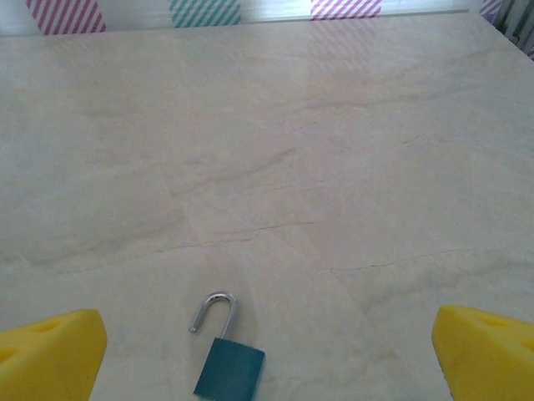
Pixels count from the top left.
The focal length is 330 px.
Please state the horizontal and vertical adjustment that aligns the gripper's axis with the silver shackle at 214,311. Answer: 1.1 inches left, 2.0 inches down
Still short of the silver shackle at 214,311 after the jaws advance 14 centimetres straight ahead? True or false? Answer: false
